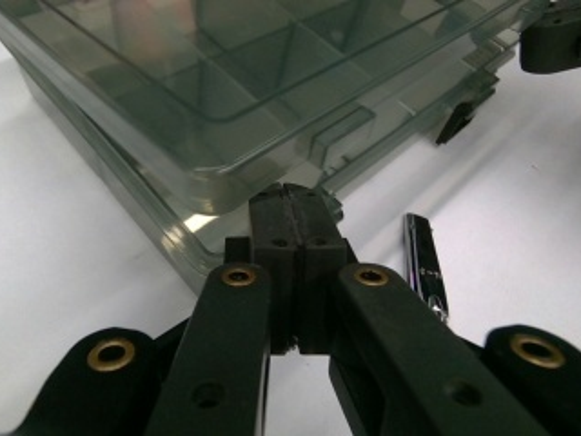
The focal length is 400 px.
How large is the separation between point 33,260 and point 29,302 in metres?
0.015

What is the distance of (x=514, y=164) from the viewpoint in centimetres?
21.7

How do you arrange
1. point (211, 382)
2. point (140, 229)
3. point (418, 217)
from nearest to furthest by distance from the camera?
point (211, 382) < point (140, 229) < point (418, 217)

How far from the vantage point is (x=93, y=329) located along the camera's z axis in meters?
0.124

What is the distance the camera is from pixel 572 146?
0.237 m

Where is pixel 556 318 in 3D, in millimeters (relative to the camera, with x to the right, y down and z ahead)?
(109, 41, 171)

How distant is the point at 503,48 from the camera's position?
0.193 metres

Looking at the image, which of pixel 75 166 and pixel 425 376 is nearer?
pixel 425 376

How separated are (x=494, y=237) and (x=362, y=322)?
145 millimetres

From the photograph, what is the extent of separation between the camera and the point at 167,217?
0.102 meters

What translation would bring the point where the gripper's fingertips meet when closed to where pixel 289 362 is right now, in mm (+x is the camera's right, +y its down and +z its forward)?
(0, 47, 22)

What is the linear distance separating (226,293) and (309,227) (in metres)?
0.026

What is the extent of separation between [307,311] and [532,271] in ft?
0.463

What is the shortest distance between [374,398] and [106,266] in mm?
105

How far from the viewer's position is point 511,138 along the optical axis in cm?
22.7

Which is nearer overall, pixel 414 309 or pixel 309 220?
pixel 414 309

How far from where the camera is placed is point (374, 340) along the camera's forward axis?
0.062 m

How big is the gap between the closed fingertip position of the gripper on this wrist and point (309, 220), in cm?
2.2

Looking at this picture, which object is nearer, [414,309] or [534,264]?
[414,309]

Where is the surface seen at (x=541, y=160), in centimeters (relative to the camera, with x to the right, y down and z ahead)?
(13.5, -3.1, 22.4)

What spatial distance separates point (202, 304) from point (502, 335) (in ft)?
0.158

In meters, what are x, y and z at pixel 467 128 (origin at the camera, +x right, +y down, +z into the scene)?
(0.096, -0.049, 0.223)

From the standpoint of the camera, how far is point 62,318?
0.405 ft

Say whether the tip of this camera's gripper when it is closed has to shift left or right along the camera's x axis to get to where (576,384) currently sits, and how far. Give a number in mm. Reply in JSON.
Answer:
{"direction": "right", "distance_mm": 38}

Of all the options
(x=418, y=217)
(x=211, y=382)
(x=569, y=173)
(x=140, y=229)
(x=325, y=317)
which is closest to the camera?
(x=211, y=382)

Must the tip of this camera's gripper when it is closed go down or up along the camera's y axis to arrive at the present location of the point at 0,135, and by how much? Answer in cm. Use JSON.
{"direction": "up", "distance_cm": 3.6}

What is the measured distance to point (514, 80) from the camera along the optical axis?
0.851ft
